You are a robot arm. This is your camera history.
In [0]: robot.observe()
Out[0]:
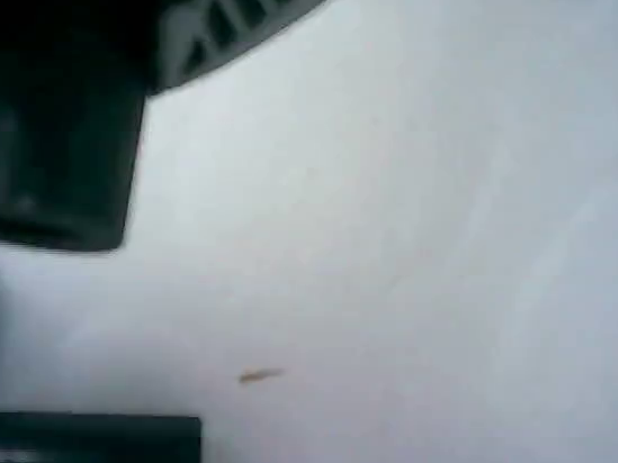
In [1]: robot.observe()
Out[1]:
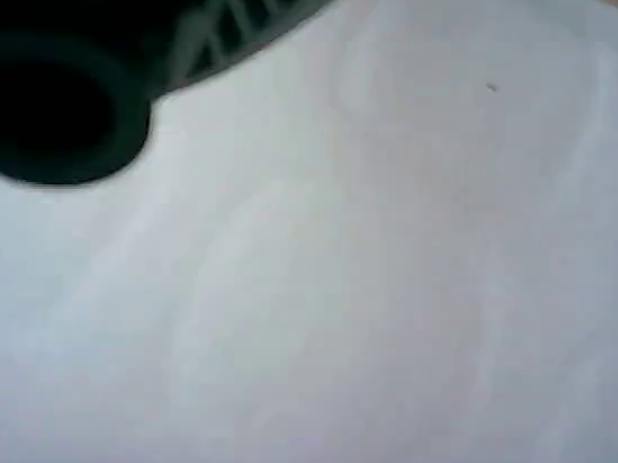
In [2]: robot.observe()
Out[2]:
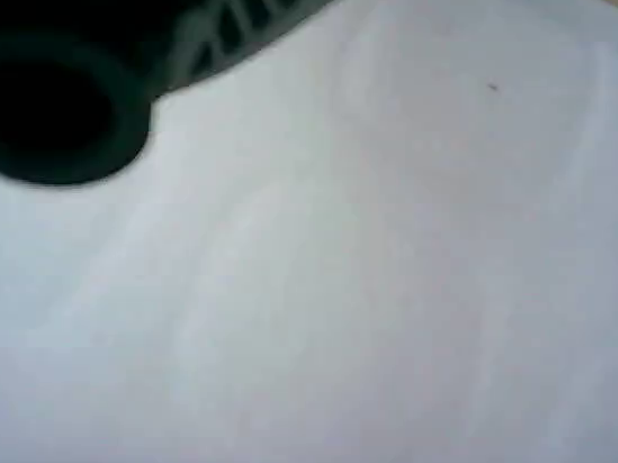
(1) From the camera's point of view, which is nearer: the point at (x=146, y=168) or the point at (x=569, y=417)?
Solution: The point at (x=146, y=168)
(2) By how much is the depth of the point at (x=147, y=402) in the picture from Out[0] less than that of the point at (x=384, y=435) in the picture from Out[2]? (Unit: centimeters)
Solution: 3.8 centimetres
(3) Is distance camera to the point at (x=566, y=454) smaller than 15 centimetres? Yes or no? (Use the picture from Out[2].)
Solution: No
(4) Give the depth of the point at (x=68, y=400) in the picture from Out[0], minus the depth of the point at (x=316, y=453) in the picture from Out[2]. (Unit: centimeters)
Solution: -4.6 centimetres
